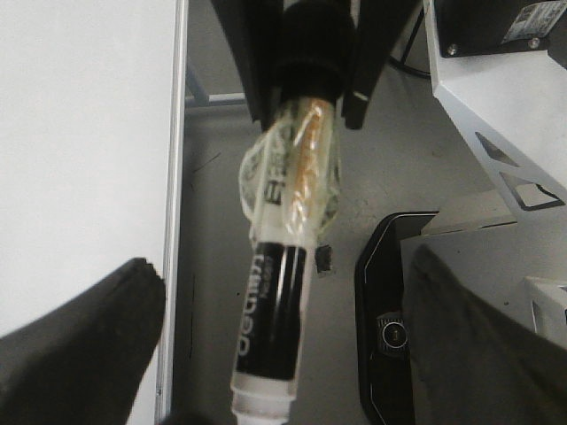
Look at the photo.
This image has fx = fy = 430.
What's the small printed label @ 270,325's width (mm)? I'd say 13 mm.
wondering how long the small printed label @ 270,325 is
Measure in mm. 29 mm.
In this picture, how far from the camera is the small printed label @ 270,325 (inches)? 3.8 in from the camera.
